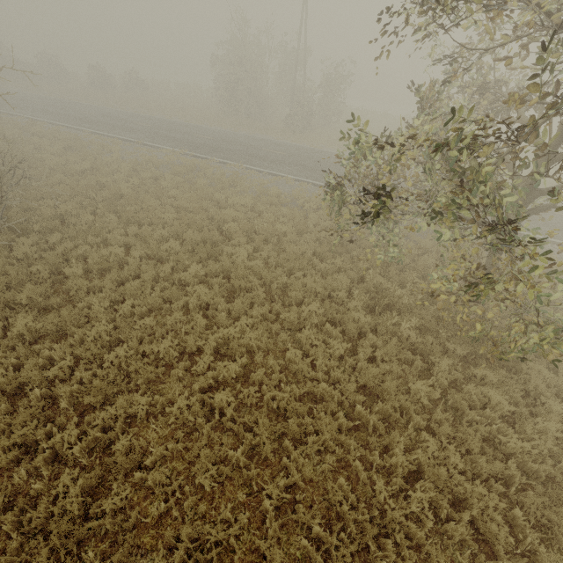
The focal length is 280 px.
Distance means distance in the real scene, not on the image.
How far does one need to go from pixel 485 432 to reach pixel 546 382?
231 centimetres

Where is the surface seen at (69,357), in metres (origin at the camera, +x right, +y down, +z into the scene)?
(-4.55, 1.63, 6.03)

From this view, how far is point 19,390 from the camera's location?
582 centimetres

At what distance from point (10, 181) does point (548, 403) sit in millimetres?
14373

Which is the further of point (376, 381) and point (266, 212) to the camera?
point (266, 212)

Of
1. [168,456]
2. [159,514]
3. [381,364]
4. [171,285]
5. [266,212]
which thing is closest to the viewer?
[159,514]

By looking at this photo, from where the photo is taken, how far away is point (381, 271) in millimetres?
9328

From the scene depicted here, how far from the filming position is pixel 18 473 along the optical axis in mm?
4719

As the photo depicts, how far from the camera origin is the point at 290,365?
6.70m

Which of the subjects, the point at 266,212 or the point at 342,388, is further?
the point at 266,212

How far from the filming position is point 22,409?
5.17 m

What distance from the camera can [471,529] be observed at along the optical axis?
4695 mm

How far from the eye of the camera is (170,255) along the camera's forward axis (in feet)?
31.8

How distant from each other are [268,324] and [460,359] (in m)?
5.16

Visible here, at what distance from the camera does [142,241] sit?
33.0 ft

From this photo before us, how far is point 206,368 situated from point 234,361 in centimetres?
71

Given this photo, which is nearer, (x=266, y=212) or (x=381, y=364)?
(x=381, y=364)

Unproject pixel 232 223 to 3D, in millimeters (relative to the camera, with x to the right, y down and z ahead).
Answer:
(-1889, -2229, 10891)

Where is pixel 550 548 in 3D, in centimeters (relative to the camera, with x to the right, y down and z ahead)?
(419, 416, 439)

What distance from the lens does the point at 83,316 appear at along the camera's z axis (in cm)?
689

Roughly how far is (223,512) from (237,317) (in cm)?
441

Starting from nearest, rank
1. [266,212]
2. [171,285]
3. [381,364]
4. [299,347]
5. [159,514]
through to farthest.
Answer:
[159,514] → [381,364] → [299,347] → [171,285] → [266,212]
